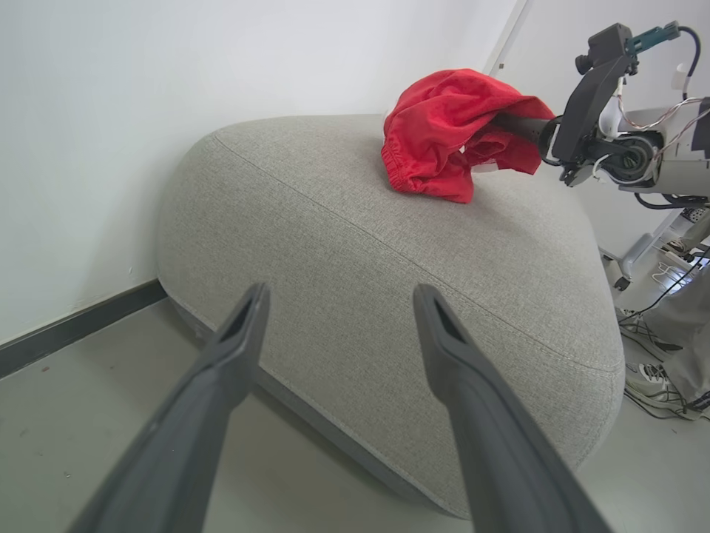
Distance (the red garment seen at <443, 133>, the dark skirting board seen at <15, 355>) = 57 cm
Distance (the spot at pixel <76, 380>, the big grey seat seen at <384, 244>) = 44 cm
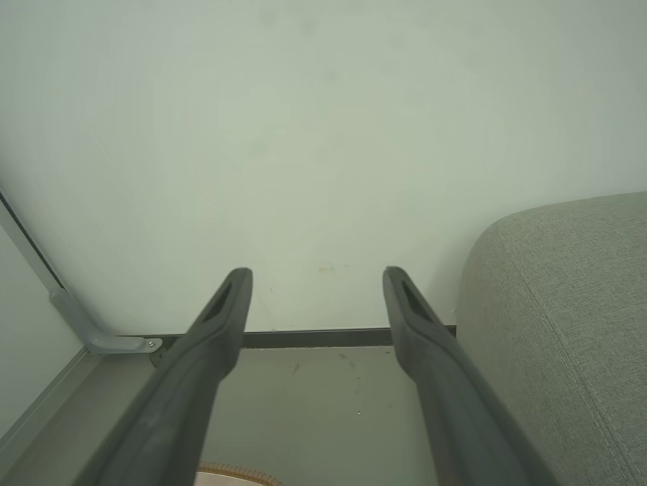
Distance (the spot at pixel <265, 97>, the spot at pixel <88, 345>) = 75 cm
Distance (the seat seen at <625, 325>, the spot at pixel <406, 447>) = 41 cm
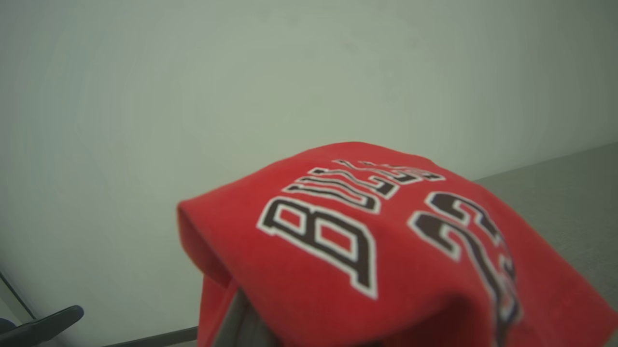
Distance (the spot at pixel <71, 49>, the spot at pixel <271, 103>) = 44 cm
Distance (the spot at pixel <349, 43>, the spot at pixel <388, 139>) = 23 cm
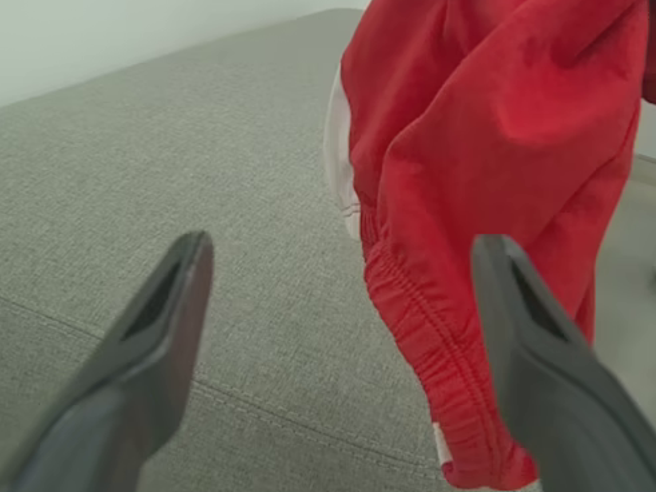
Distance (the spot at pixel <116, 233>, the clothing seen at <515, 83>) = 32 cm
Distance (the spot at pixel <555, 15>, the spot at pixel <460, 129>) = 4 cm
